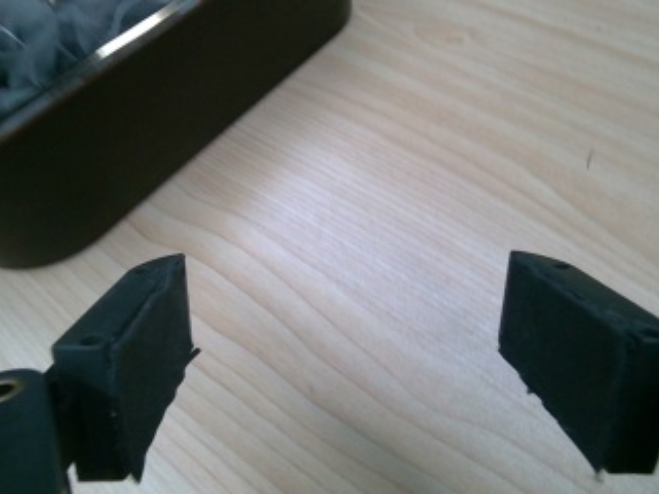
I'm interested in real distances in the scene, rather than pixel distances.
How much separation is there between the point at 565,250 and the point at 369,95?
0.118m

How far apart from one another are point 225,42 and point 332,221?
8.9cm

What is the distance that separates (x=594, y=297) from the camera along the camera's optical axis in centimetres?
7.6

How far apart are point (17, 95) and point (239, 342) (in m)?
0.124

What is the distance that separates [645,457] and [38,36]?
0.226 m

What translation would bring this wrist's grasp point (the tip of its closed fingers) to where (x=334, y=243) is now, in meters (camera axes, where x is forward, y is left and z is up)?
(0.072, 0.001, 0.008)

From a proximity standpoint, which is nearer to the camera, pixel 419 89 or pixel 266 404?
pixel 266 404

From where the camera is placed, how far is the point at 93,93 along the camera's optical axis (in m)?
0.152

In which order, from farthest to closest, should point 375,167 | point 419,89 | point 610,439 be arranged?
point 419,89 → point 375,167 → point 610,439

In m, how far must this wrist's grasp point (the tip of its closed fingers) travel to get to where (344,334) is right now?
0.059

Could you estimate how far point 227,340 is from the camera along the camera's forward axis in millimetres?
165

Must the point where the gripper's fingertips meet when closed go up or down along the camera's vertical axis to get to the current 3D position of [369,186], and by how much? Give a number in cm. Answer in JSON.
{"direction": "up", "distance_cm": 3.3}

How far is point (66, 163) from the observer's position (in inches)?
6.21

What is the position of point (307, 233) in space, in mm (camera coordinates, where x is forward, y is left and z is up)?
(188, 9, 6)

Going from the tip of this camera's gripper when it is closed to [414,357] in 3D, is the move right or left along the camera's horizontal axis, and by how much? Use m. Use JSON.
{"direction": "right", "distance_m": 0.027}

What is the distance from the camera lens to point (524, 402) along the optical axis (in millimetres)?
152

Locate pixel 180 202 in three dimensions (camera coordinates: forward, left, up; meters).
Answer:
(0.198, 0.067, 0.020)

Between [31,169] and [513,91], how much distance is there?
21.6cm

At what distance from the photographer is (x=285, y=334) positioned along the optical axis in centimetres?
16.6

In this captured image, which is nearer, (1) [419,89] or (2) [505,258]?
(2) [505,258]

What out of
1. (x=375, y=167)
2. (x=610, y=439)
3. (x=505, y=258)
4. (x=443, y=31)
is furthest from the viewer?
(x=443, y=31)

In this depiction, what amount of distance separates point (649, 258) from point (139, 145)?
20.7 cm

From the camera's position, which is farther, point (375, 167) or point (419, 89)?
point (419, 89)

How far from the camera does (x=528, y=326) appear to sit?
9.0 centimetres

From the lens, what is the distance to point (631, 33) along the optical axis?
0.813 feet

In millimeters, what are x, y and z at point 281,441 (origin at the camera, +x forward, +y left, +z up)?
(147, 16, -65)

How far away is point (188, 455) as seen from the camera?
145mm
